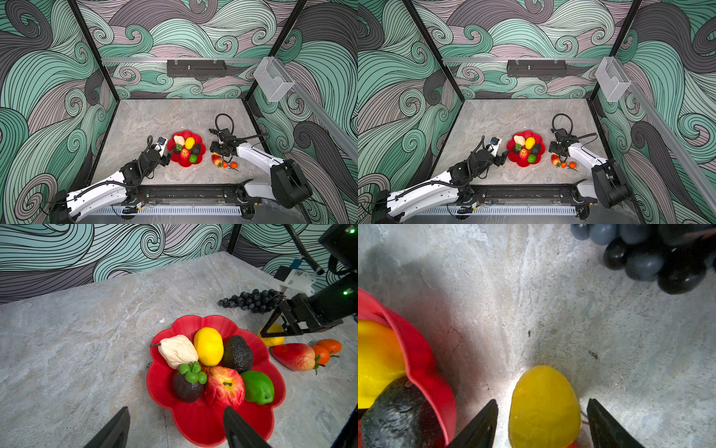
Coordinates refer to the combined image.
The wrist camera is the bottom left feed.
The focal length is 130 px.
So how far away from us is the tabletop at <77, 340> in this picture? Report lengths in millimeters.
approx. 329 mm
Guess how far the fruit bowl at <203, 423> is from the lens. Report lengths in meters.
approx. 0.204 m
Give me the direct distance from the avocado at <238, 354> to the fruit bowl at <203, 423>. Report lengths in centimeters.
approx. 13.4 cm
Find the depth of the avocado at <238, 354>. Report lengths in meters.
approx. 0.246 m
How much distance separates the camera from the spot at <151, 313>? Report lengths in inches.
approx. 15.6 in
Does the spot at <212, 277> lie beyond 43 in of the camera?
no
